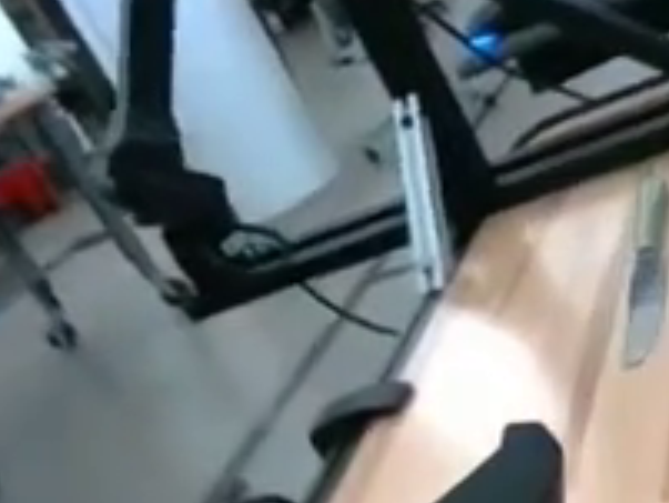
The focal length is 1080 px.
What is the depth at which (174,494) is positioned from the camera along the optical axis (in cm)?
296.4

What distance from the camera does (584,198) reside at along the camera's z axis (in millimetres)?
766

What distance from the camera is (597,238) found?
682mm

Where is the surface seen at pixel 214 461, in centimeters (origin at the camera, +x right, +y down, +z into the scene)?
(-30.2, 57.0, 305.6)

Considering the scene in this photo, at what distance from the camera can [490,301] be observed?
680 mm

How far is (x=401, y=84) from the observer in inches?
31.98

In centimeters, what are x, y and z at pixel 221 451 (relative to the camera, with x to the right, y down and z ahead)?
(-29.0, 55.4, 311.6)

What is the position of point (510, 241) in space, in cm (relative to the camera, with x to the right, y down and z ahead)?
(12.6, -0.7, 75.8)

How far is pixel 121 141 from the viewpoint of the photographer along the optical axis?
0.920 meters

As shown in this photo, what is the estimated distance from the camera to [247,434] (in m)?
3.112

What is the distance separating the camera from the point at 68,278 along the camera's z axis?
18.362 ft

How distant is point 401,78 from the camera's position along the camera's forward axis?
809mm
